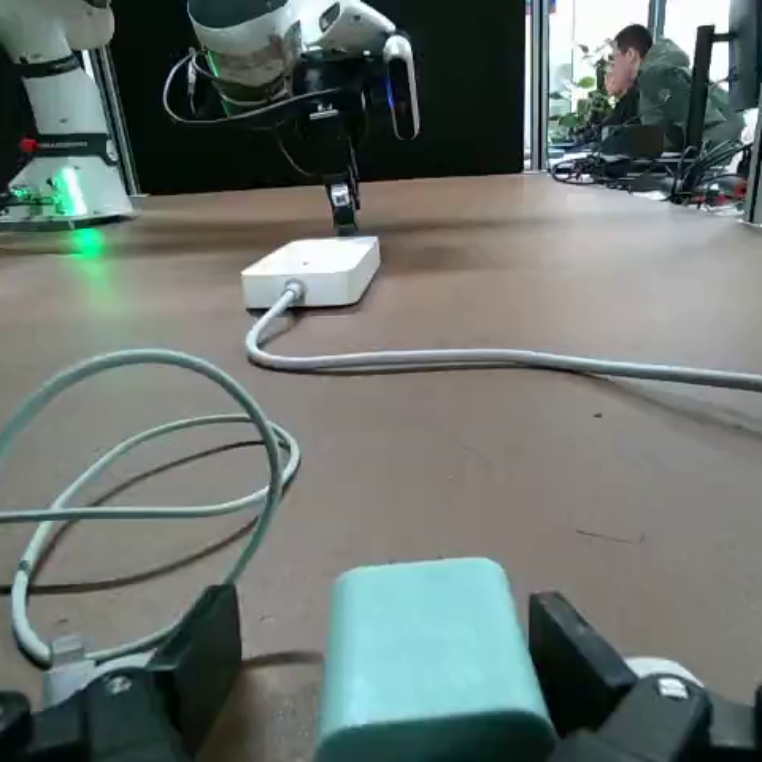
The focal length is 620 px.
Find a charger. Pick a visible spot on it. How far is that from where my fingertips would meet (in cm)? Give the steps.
Where the fingertips would meet: at (392, 599), depth ≈ 15.6 cm
Charger: at (424, 685), depth ≈ 10.9 cm
Ahead = object depth - fingertip depth = 10.9 - 15.6 = -4.7 cm
Right of the fingertips ≈ 0.8 cm
Down from the fingertips ≈ -0.1 cm
Distance = √(ahead² + right² + down²) = √((-4.7)² + 0.8² + (-0.1)²) = 4.8 cm
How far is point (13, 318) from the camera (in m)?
0.475
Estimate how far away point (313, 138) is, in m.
0.632
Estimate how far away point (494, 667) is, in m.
0.112
